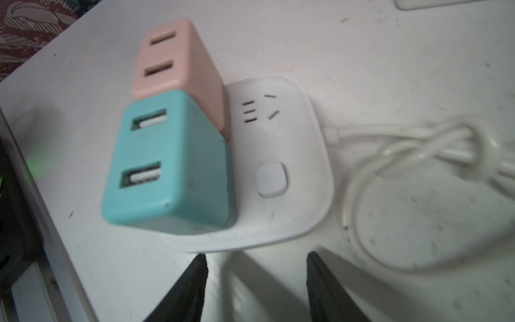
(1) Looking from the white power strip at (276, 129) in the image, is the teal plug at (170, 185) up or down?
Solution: down
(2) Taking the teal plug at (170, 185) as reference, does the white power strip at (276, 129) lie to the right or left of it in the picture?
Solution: right
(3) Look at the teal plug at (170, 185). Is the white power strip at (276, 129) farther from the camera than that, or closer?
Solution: farther
